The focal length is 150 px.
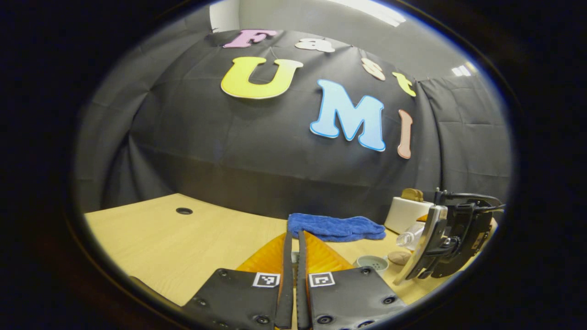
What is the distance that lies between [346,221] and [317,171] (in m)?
0.263

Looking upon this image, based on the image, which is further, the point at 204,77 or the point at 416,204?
the point at 204,77

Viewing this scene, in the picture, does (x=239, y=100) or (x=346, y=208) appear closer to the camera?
(x=239, y=100)

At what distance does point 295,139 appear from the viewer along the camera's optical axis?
0.541 meters

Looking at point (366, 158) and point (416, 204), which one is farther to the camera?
point (366, 158)

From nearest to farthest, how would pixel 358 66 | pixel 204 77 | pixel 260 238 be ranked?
pixel 260 238, pixel 204 77, pixel 358 66

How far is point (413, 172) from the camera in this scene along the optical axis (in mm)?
654

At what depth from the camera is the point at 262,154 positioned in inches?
20.31

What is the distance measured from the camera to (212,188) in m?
0.493

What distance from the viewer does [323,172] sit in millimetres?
555

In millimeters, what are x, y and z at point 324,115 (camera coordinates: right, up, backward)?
(127, 252, -561)

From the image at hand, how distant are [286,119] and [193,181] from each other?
45.9 centimetres

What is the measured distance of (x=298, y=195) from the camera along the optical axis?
54.3 cm

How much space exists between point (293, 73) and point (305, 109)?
0.242m

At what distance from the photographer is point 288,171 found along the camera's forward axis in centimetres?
53.4

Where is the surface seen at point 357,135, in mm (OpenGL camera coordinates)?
(282, 166, -586)

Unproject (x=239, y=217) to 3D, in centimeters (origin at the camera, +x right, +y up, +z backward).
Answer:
(-18.8, -18.9, -46.0)

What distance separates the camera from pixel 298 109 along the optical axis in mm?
548

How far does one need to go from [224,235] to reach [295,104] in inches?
22.74

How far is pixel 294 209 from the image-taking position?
1.788 ft

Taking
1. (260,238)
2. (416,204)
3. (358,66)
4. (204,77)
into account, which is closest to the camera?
(260,238)

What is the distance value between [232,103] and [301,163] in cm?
38.6

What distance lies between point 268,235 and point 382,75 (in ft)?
3.975
